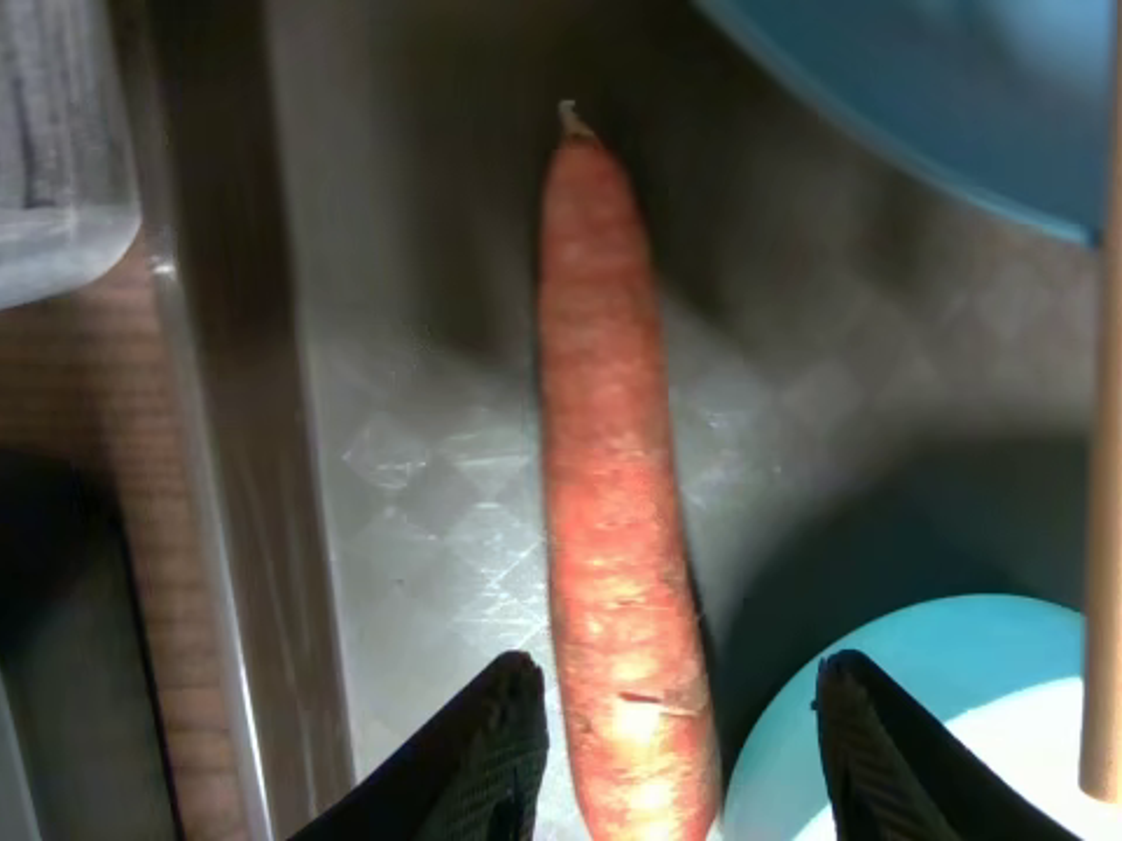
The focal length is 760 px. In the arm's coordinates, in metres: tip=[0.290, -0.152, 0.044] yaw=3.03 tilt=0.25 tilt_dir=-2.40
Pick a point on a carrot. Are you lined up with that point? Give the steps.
Carrot: pixel (629, 657)
Spot straight below the gripper: (638, 583)
Gap right in the picture ≈ -0.002 m
Gap up in the picture ≈ -0.012 m
Picture right, in the arm's axes = (cos(yaw), sin(yaw)) = (cos(3.03), sin(3.03)) = (-0.994, 0.111)
Picture up, in the arm's axes = (-sin(yaw), cos(yaw)) = (-0.111, -0.994)
Move = gap right × picture right + gap up × picture up = -0.002 × (-0.994, 0.111) + (-0.012) × (-0.111, -0.994) = (0.003, 0.012) m
Goal = tip + move = (0.290, -0.152) + (0.003, 0.012) = (0.293, -0.140) m
Length of the move = √(0.003² + 0.012²) = 0.012 m
Lined up (within 0.02 m)? 0.012 < 0.02, so yes
